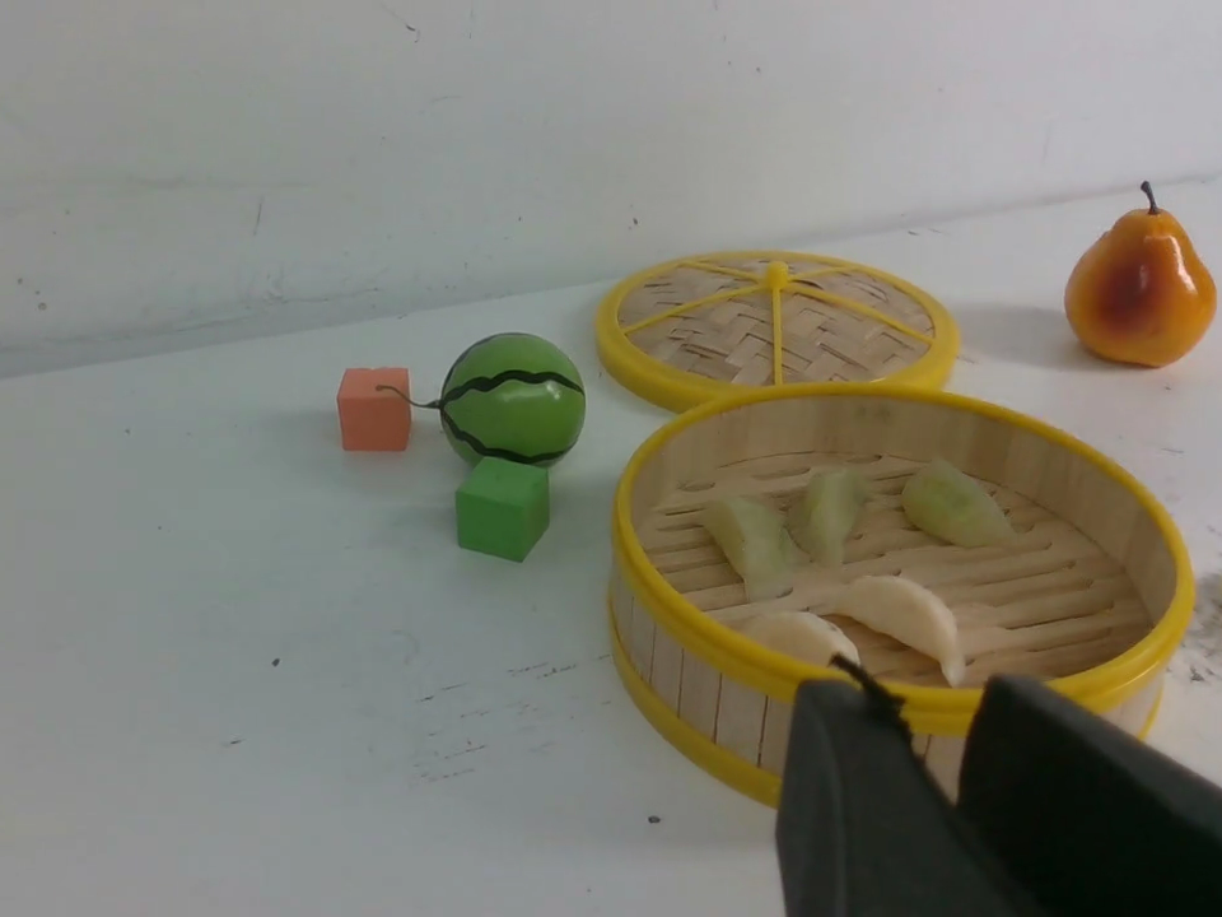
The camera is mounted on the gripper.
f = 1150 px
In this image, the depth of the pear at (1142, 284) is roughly 0.657 m.
